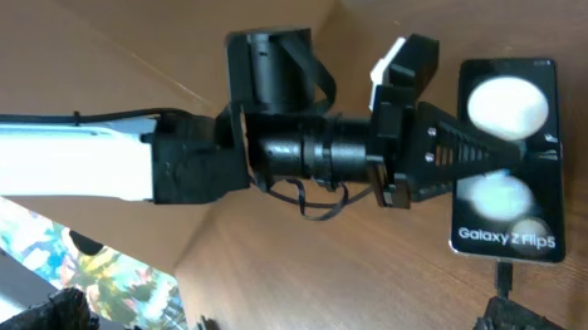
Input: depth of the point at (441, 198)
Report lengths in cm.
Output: 39.3
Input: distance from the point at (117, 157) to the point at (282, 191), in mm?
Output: 417
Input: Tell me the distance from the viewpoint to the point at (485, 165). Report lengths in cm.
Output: 28.5
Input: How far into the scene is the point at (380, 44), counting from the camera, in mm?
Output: 682
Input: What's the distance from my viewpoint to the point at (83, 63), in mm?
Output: 860
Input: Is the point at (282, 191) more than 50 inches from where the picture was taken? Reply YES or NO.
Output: NO
